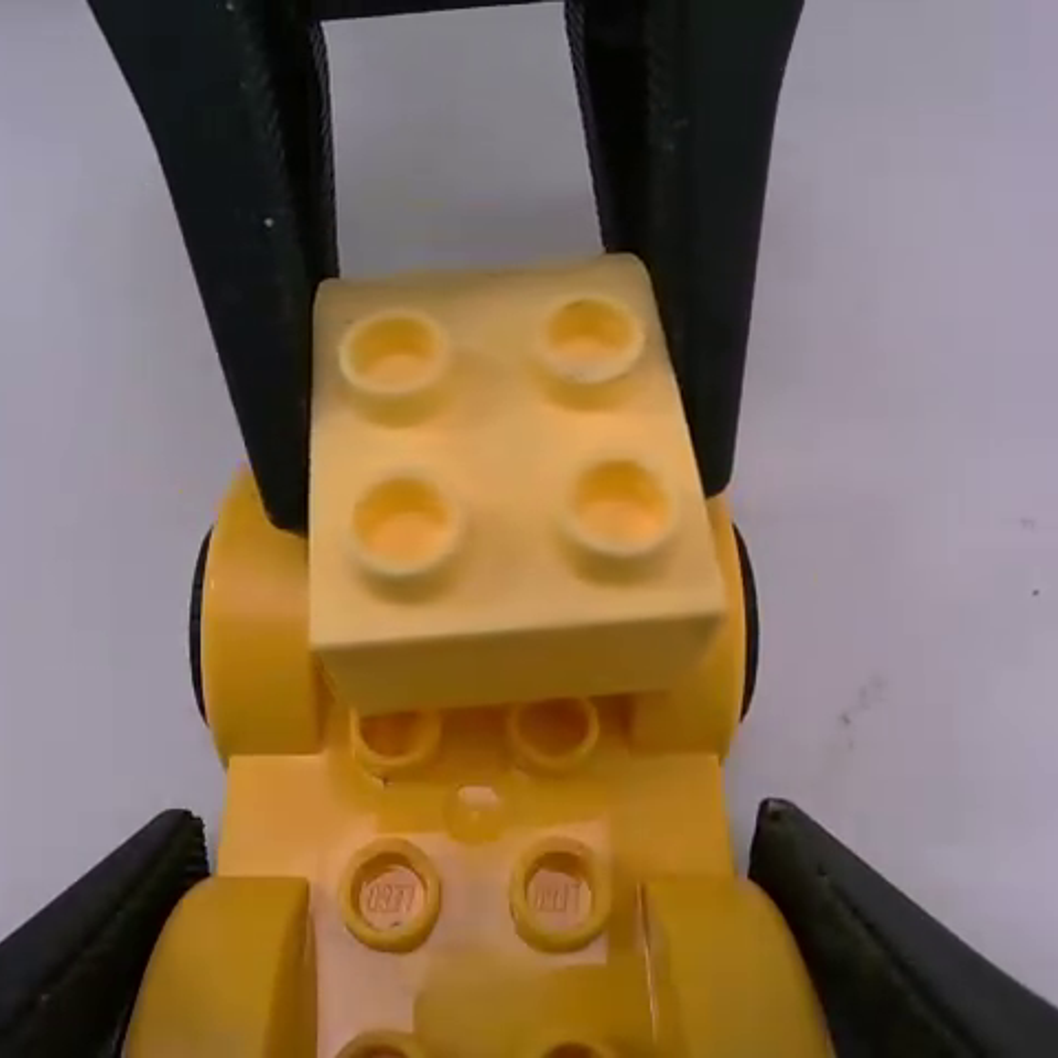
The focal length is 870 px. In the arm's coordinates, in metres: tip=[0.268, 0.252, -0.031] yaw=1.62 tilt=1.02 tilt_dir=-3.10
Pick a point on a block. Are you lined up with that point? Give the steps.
Block: pixel (512, 549)
Where the gripper would land if it went straight down: (474, 856)
Gap right in the picture ≈ 0.004 m
Gap up in the picture ≈ 0.015 m
Picture right, in the arm's axes = (cos(yaw), sin(yaw)) = (cos(1.62), sin(1.62)) = (-0.049, 0.999)
Picture up, in the arm's axes = (-sin(yaw), cos(yaw)) = (-0.999, -0.049)
Move = gap right × picture right + gap up × picture up = 0.004 × (-0.049, 0.999) + 0.015 × (-0.999, -0.049) = (-0.015, 0.003) m
Goal = tip + move = (0.268, 0.252) + (-0.015, 0.003) = (0.253, 0.255) m
Length of the move = √((-0.015)² + 0.003²) = 0.015 m
Lined up (within 0.02 m)? 0.015 < 0.02, so yes
